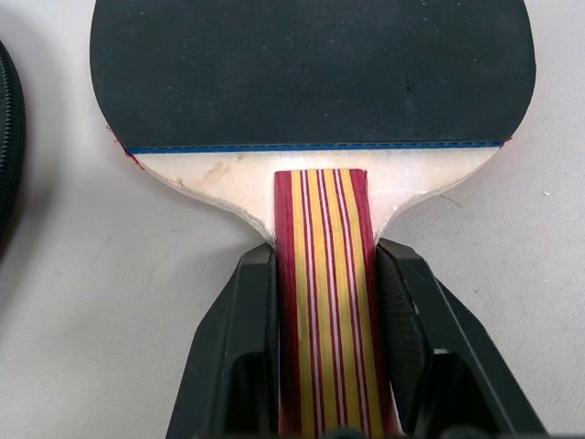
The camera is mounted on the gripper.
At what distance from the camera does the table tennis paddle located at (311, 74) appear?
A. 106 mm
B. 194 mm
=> A
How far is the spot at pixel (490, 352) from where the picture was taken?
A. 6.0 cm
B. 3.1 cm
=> A
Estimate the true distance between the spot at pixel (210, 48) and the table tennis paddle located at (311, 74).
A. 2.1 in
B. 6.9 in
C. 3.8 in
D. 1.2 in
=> D
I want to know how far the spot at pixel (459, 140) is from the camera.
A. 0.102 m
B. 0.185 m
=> A
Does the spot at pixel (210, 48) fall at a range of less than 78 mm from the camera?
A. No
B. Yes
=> A
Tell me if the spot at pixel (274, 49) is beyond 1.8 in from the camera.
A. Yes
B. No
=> A
